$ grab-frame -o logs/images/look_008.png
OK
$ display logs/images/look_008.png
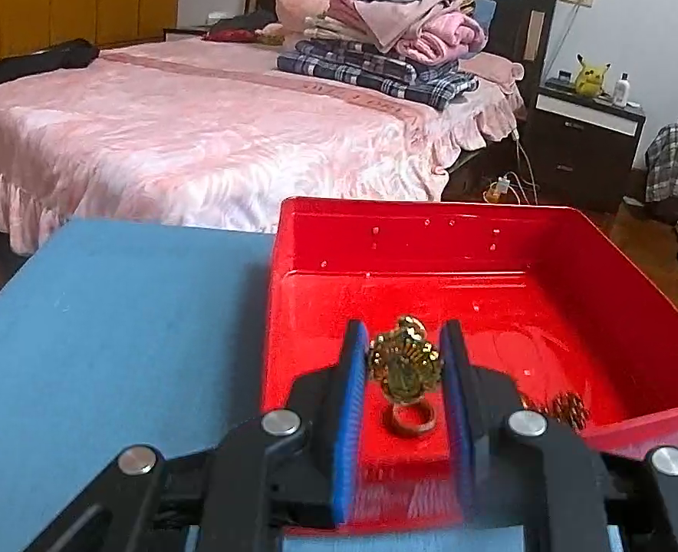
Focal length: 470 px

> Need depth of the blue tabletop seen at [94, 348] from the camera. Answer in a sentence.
The picture puts the blue tabletop seen at [94, 348] at a depth of 29.0 centimeters.
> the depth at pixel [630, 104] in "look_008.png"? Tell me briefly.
Pixel [630, 104] in "look_008.png" lies at roughly 172.6 centimeters from the camera.
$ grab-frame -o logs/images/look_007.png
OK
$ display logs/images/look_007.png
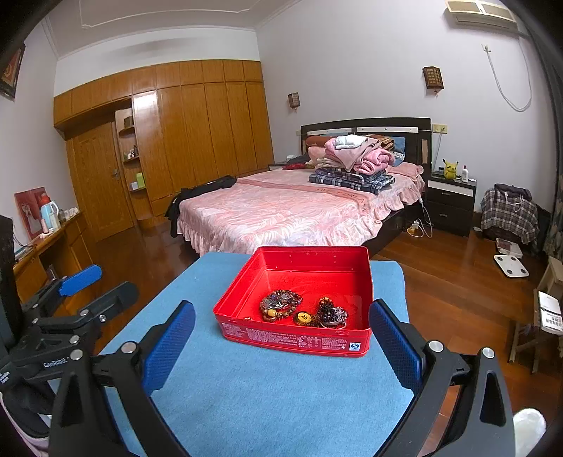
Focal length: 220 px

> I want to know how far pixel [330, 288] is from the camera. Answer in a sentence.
From the viewpoint of this photo, pixel [330, 288] is 44.2 centimeters away.
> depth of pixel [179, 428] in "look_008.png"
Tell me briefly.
Pixel [179, 428] in "look_008.png" appears at a camera distance of 24.7 centimeters.
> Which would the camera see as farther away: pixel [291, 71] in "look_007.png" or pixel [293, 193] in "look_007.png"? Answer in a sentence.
Of pixel [291, 71] in "look_007.png" and pixel [293, 193] in "look_007.png", the one sitting further away is pixel [291, 71] in "look_007.png".
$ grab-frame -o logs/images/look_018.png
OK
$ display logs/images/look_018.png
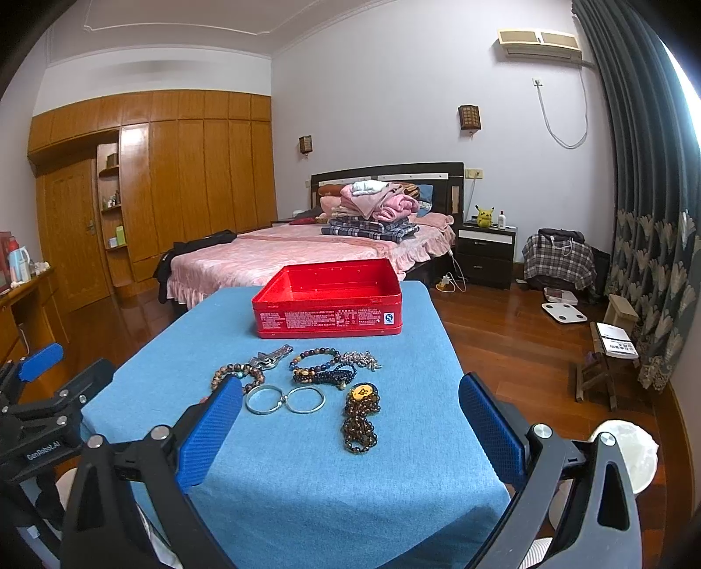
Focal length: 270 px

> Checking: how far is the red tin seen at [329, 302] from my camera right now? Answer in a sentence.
The distance between the lens and the red tin seen at [329, 302] is 41.3 centimeters.
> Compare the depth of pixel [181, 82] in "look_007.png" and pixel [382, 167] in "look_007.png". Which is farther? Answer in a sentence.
Of pixel [181, 82] in "look_007.png" and pixel [382, 167] in "look_007.png", the more distant from the viewpoint is pixel [181, 82] in "look_007.png".
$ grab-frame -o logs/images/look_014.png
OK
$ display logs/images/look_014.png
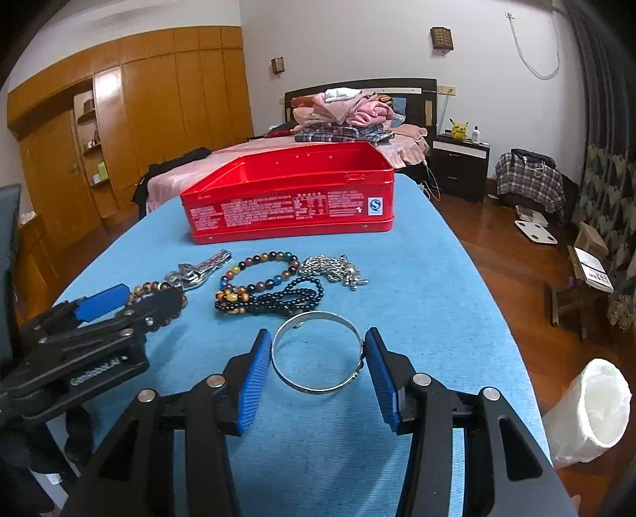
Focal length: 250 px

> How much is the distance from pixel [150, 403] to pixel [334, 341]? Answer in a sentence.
Pixel [334, 341] lies at a distance from pixel [150, 403] of about 11.3 centimeters.
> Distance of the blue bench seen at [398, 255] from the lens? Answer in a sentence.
The blue bench seen at [398, 255] appears at a camera distance of 21.9 centimeters.
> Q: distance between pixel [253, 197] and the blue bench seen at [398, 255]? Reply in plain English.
Straight-line distance, pixel [253, 197] to the blue bench seen at [398, 255]: 15.6 centimeters.
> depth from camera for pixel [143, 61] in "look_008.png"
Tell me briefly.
The camera is separated from pixel [143, 61] in "look_008.png" by 153.0 centimeters.
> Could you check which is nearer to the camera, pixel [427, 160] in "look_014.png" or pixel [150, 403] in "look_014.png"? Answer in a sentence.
Comparing pixel [427, 160] in "look_014.png" with pixel [150, 403] in "look_014.png", the nearer to the camera is pixel [150, 403] in "look_014.png".
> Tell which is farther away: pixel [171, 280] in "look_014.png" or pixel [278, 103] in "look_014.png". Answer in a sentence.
Of the pair pixel [171, 280] in "look_014.png" and pixel [278, 103] in "look_014.png", the one farther out is pixel [278, 103] in "look_014.png".
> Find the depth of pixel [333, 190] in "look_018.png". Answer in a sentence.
The picture puts pixel [333, 190] in "look_018.png" at a depth of 207.7 centimeters.
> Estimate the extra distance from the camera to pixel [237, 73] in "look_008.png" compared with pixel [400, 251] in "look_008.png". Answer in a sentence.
The range offset of pixel [237, 73] in "look_008.png" beyond pixel [400, 251] in "look_008.png" is 98.0 centimeters.
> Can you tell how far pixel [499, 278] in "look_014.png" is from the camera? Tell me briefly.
Pixel [499, 278] in "look_014.png" lies at roughly 90.8 centimeters from the camera.
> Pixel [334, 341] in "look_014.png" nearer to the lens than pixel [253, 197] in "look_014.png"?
Yes.
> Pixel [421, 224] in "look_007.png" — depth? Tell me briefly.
Measured from the camera, pixel [421, 224] in "look_007.png" is 164.3 centimeters away.
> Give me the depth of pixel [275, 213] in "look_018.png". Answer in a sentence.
In camera coordinates, pixel [275, 213] in "look_018.png" has a depth of 392.9 centimeters.
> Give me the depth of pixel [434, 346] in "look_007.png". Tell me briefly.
Pixel [434, 346] in "look_007.png" appears at a camera distance of 6.1 centimeters.
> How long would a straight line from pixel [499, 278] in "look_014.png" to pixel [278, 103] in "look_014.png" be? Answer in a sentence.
The segment joining pixel [499, 278] in "look_014.png" and pixel [278, 103] in "look_014.png" has a length of 333.6 centimeters.
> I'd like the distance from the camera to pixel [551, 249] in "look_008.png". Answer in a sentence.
The distance between the lens and pixel [551, 249] in "look_008.png" is 38.0 centimeters.
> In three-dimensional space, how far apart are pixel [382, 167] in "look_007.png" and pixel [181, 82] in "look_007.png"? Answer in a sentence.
As the crow flies, pixel [382, 167] in "look_007.png" to pixel [181, 82] in "look_007.png" is 312.9 centimeters.
